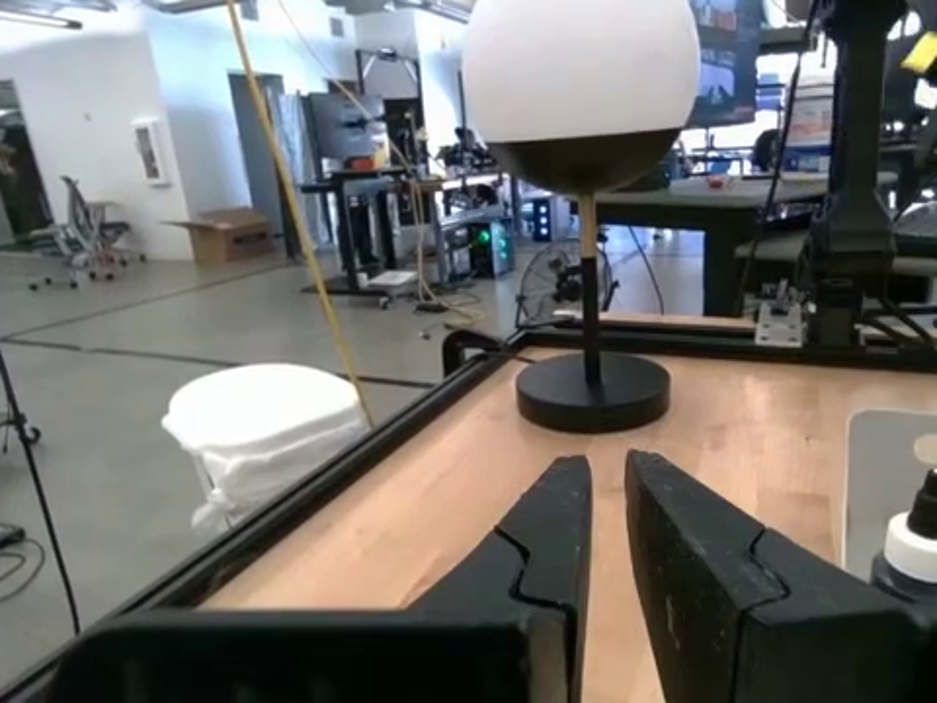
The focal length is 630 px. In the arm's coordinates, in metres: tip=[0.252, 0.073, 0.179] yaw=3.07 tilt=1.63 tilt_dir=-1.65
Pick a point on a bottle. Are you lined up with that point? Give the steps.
Bottle: pixel (922, 557)
Going straight down, the gripper lands: below the image
Gap right in the image ≈ 0.127 m
Gap up in the image ≈ 0.103 m
Image right, in the arm's axes = (cos(yaw), sin(yaw)) = (cos(3.07), sin(3.07)) = (-0.997, 0.072)
Image up, in the arm's axes = (-sin(yaw), cos(yaw)) = (-0.072, -0.997)
Move = gap right · image right + gap up · image up = 0.127 · (-0.997, 0.072) + 0.103 · (-0.072, -0.997) = (-0.134, -0.094) m
Target = tip + move = (0.252, 0.073) + (-0.134, -0.094) = (0.118, -0.021) m
Distance to move = √((-0.134)² + (-0.094)²) = 0.164 m
Lined up (within 0.02 m)? 0.164 ≥ 0.02, so no
